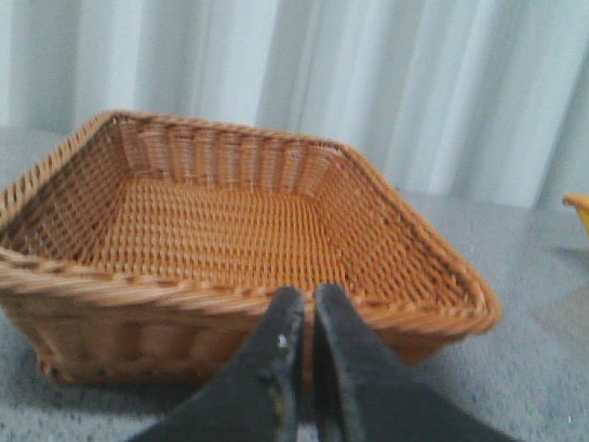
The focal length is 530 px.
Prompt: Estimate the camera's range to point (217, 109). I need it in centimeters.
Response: About 66.2 centimeters.

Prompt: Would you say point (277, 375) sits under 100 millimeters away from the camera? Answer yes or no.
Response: Yes

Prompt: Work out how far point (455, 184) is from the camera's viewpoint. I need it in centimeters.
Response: About 72.9 centimeters from the camera.

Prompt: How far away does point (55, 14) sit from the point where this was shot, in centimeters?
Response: About 61.2 centimeters from the camera.

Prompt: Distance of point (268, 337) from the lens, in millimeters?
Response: That's 88 millimeters.

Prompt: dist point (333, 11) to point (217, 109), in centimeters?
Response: approx 18.6 centimeters

